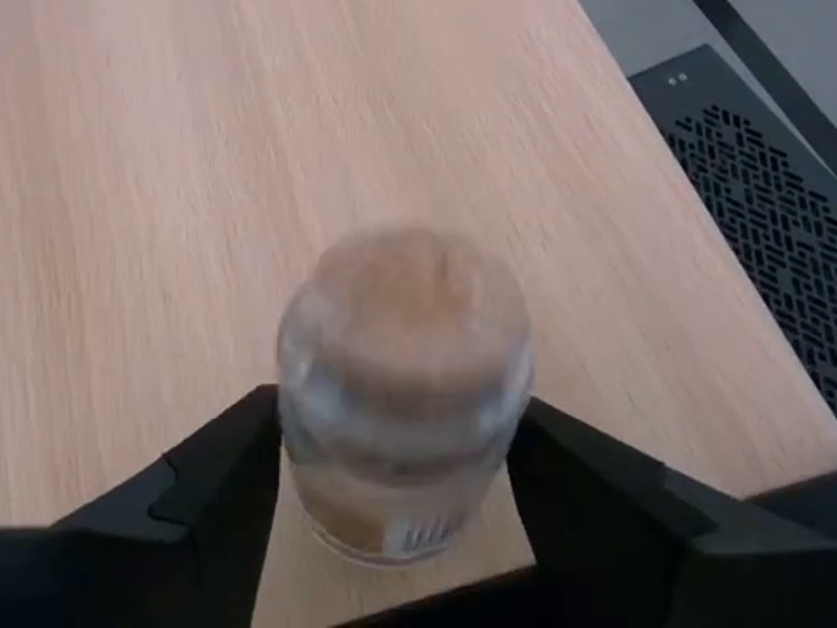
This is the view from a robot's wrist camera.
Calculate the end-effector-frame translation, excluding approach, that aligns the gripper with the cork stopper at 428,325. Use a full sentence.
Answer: The offset is 0.1 centimeters to the right and 2.8 centimeters up.
